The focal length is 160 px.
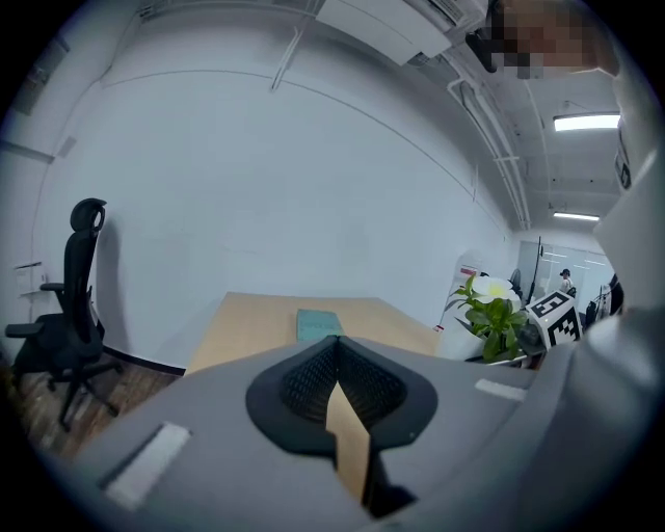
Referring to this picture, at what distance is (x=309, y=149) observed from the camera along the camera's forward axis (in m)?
0.799

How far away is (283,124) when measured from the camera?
0.710 metres

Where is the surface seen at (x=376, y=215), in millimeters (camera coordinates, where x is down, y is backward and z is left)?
(-338, -1047, -305)

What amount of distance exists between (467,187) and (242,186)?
2386 millimetres

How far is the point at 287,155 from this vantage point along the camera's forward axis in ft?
2.501

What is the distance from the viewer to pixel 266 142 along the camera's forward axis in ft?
2.312

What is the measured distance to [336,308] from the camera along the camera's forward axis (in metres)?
0.827

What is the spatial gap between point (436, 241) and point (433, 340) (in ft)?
3.659

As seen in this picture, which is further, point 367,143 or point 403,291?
point 403,291

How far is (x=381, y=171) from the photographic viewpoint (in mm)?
1006

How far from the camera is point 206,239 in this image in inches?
27.08

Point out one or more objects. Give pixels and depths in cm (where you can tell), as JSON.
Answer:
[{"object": "plant", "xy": [494, 311]}, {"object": "book", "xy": [317, 324], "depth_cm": 55.7}]

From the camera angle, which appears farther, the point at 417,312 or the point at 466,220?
the point at 466,220

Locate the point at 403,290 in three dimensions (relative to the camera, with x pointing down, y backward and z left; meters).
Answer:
(0.227, -1.284, -0.613)

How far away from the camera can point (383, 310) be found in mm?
902

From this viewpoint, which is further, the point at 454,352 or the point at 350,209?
the point at 454,352

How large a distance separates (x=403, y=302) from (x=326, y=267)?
820mm

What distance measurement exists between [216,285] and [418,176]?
1668 millimetres
